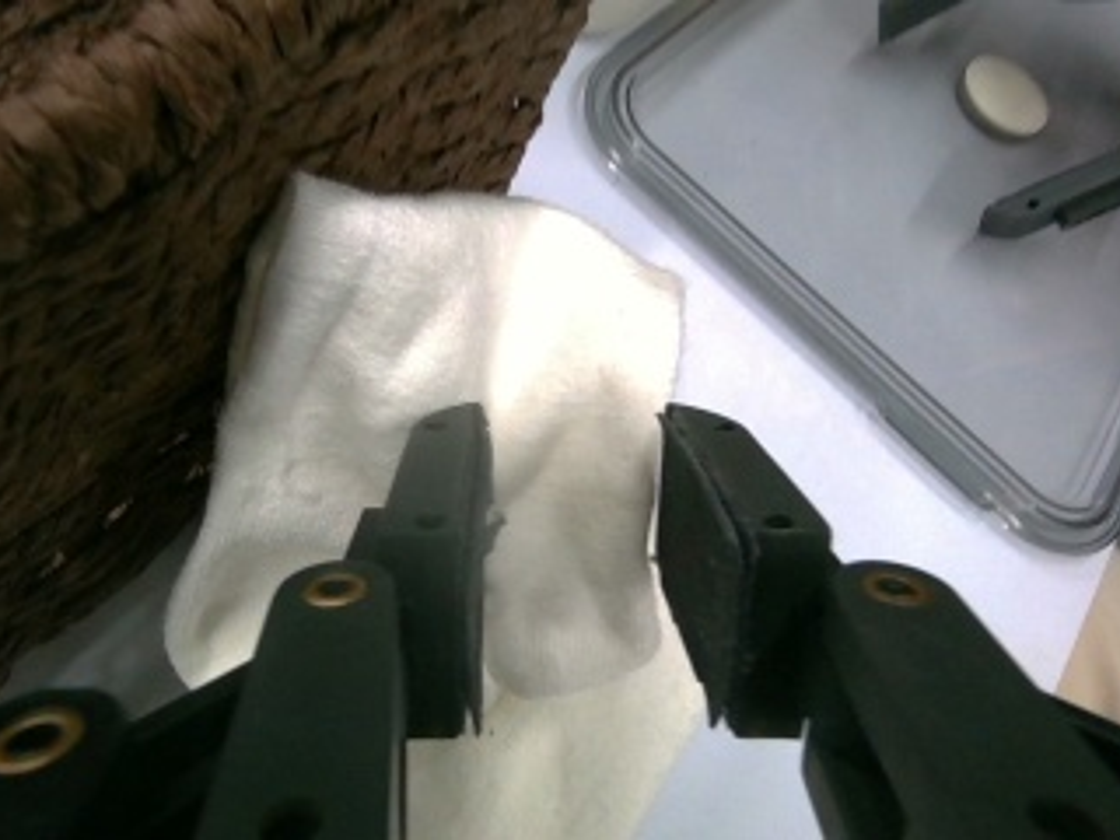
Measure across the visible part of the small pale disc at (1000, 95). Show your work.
Real size ≈ 3.4 cm
Edge pixels: (968, 63), (1035, 130)
Size in pixels = √((1035 − 968)² + (130 − 63)²) = 95 px
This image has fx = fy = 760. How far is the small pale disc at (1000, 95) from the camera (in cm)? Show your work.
Distance from the camera = focal length × real size / size in pixels = 760 × 3.4 / 95 = 27.2 cm
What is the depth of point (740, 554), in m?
0.075
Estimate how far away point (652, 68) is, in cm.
23.6
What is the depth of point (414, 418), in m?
0.095
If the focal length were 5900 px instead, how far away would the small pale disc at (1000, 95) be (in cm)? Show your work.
Distance from the camera = focal length × real size / size in pixels = 5900 × 3.4 / 95 = 211.2 cm
